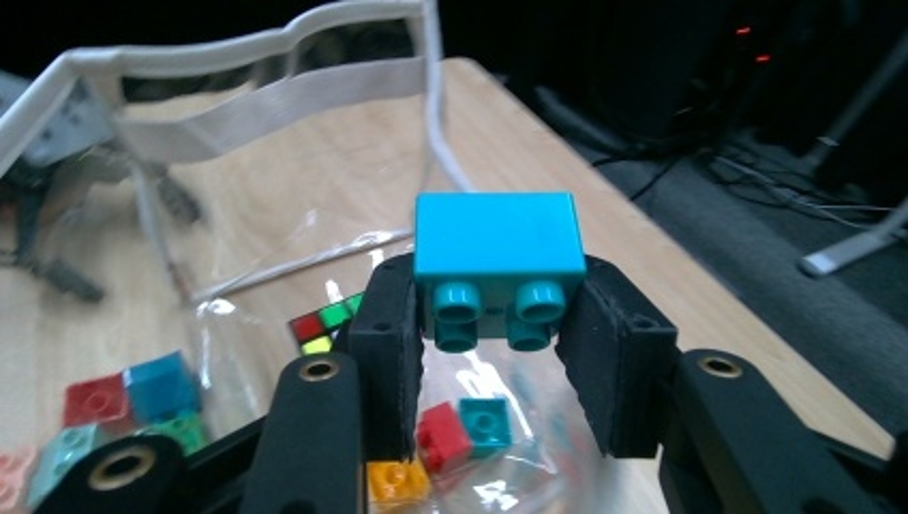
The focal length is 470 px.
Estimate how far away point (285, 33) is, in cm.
22.9
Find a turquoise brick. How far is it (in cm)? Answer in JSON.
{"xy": [500, 268], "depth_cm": 7.5}
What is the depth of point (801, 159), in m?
1.854
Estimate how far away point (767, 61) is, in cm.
126.8
